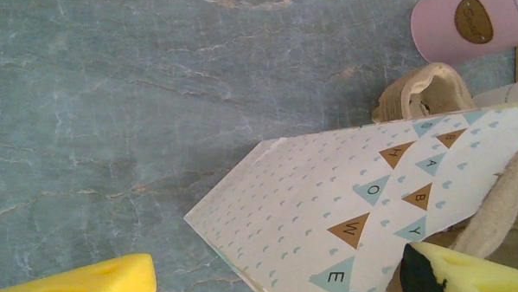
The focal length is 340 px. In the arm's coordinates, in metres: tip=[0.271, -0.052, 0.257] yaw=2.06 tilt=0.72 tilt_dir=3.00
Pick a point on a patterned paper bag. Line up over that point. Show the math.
Patterned paper bag: at (314, 217)
Going straight down, the gripper lands at: (158, 201)
Error right in the picture ≈ 0.039 m
Error up in the picture ≈ 0.004 m
Picture right, in the arm's axes = (cos(yaw), sin(yaw)) = (cos(2.06), sin(2.06)) = (-0.470, 0.883)
Picture up, in the arm's axes = (-sin(yaw), cos(yaw)) = (-0.883, -0.470)
Move = error right × picture right + error up × picture up = 0.039 × (-0.470, 0.883) + 0.004 × (-0.883, -0.470) = (-0.022, 0.033) m
Goal = tip + move = (0.271, -0.052) + (-0.022, 0.033) = (0.249, -0.019) m
Distance to move = √((-0.022)² + 0.033²) = 0.040 m
Already lined up (within 0.02 m)? 0.040 ≥ 0.02, so no
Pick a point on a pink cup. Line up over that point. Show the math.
Pink cup: at (493, 11)
Going straight down, the gripper lands at: (158, 201)
Error right in the picture ≈ 0.331 m
Error up in the picture ≈ 0.196 m
Picture right, in the arm's axes = (cos(yaw), sin(yaw)) = (cos(2.06), sin(2.06)) = (-0.470, 0.883)
Picture up, in the arm's axes = (-sin(yaw), cos(yaw)) = (-0.883, -0.470)
Move = error right × picture right + error up × picture up = 0.331 × (-0.470, 0.883) + 0.196 × (-0.883, -0.470) = (-0.329, 0.200) m
Goal = tip + move = (0.271, -0.052) + (-0.329, 0.200) = (-0.058, 0.148) m
Distance to move = √((-0.329)² + 0.200²) = 0.385 m
Already lined up (within 0.02 m)? 0.385 ≥ 0.02, so no
